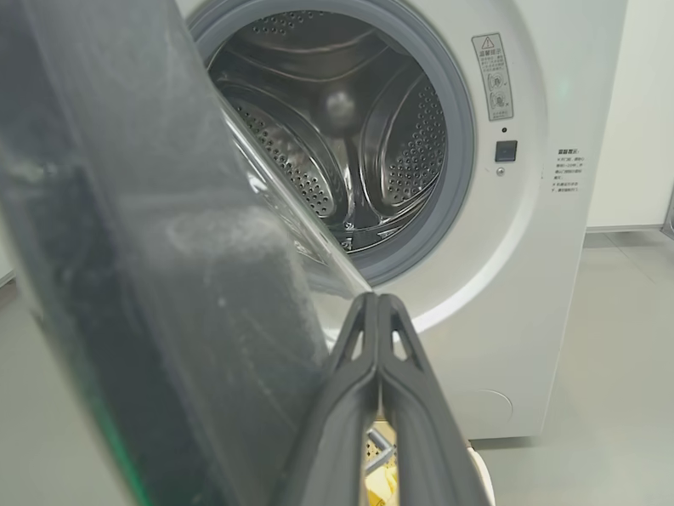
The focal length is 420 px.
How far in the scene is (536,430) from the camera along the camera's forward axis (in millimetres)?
606

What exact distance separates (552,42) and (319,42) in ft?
1.34

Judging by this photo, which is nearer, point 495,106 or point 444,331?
point 495,106

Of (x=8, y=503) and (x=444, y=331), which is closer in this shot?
(x=444, y=331)

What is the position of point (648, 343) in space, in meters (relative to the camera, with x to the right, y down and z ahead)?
(0.648, 0.188, 0.803)

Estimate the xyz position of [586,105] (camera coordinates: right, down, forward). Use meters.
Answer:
(0.244, -0.145, 0.388)

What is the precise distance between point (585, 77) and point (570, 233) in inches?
6.50

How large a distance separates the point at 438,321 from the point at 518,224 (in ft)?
0.50

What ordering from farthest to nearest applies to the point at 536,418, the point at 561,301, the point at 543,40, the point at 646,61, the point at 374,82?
1. the point at 646,61
2. the point at 374,82
3. the point at 536,418
4. the point at 561,301
5. the point at 543,40

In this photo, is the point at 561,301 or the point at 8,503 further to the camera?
the point at 8,503

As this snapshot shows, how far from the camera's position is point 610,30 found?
357 millimetres

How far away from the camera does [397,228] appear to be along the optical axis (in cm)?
51.0

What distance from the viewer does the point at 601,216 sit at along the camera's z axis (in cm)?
110.8

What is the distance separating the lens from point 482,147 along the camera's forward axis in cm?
43.5

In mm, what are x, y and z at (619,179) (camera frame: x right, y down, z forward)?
(758, -197, 1057)

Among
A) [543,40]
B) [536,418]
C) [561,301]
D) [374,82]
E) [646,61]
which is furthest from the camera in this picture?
[646,61]

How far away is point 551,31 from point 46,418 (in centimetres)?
98.4

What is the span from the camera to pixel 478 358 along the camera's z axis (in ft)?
1.77

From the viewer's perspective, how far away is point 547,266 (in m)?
0.47

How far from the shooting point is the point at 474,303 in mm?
499

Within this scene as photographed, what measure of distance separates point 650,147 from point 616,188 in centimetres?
12.8

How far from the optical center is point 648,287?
3.191ft

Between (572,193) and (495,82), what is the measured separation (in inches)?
5.71
